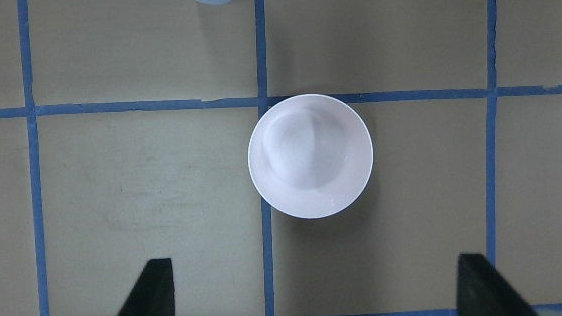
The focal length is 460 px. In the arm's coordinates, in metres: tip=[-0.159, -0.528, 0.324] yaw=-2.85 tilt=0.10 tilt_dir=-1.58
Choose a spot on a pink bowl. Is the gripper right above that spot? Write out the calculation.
Pink bowl: at (311, 154)
Going straight down, the gripper lands at: (282, 148)
Offset right in the picture ≈ 0.030 m
Offset up in the picture ≈ -0.008 m
Picture right, in the arm's axes = (cos(yaw), sin(yaw)) = (cos(-2.85), sin(-2.85)) = (-0.958, -0.287)
Picture up, in the arm's axes = (-sin(yaw), cos(yaw)) = (0.287, -0.958)
Move = offset right × picture right + offset up × picture up = 0.030 × (-0.958, -0.287) + (-0.008) × (0.287, -0.958) = (-0.031, -0.001) m
New position = tip + move = (-0.159, -0.528) + (-0.031, -0.001) = (-0.190, -0.529) m
Distance to move = √((-0.031)² + (-0.001)²) = 0.031 m
Lined up (within 0.02 m)? 0.031 ≥ 0.02, so no
